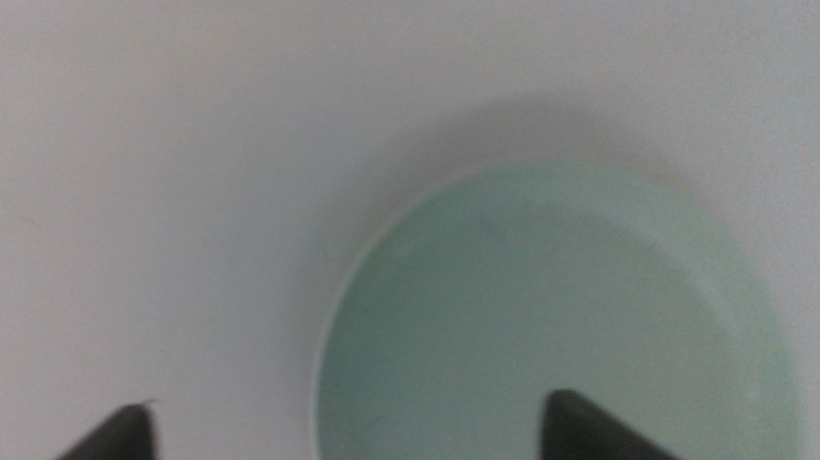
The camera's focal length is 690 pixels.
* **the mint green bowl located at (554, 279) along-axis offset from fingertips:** 15 centimeters
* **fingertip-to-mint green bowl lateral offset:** 8 centimeters to the right
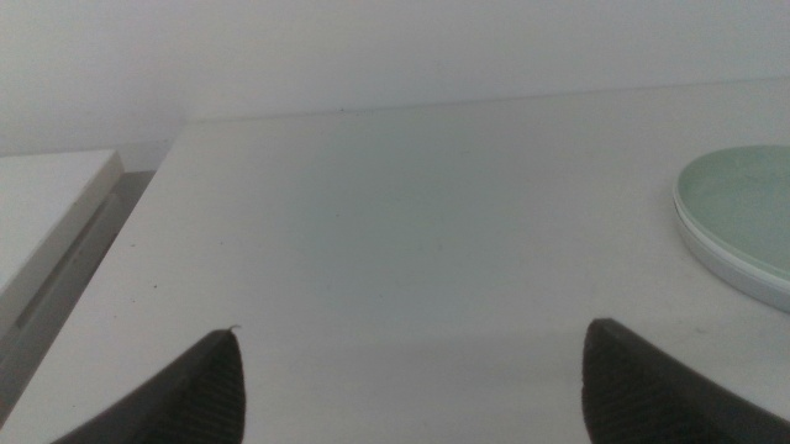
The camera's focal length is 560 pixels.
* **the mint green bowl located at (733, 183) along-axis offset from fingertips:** 30 centimeters
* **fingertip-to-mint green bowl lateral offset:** 25 centimeters to the right
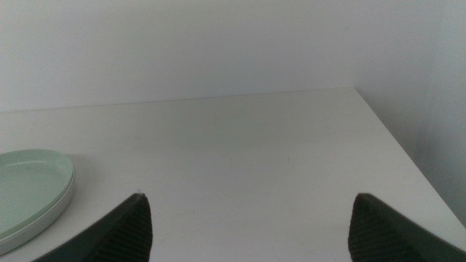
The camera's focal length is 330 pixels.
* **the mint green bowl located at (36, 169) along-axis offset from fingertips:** 30 centimeters
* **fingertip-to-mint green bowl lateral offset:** 27 centimeters to the left
